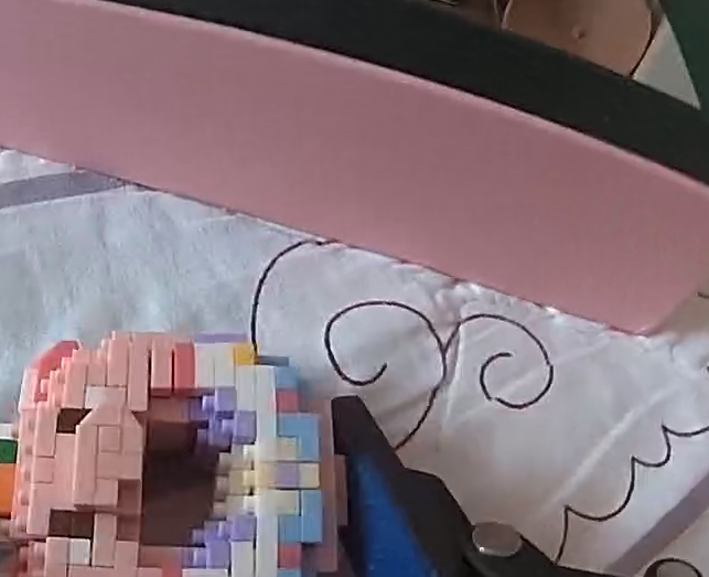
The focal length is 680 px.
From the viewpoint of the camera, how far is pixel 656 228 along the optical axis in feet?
0.415

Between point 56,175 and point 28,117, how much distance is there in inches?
0.57

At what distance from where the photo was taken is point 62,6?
10.3 cm

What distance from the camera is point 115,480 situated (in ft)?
0.280

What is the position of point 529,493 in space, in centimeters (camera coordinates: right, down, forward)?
(3.5, 3.8, 12.4)

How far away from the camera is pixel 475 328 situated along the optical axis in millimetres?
142

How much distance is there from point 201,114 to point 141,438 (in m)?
0.062

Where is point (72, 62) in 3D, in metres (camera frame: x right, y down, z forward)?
(-0.051, -0.042, 0.114)

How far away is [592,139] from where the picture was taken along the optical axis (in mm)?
113

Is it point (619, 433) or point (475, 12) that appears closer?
point (619, 433)

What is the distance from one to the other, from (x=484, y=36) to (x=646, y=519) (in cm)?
9.7

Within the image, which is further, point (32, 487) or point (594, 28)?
point (594, 28)

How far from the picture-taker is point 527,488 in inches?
4.90

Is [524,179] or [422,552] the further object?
[524,179]

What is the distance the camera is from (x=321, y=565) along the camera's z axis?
0.092m

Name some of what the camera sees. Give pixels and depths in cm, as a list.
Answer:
- pink brick donut [168, 498]: 10.6 cm

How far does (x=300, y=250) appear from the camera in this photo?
0.461 feet

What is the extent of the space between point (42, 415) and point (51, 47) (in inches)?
2.71
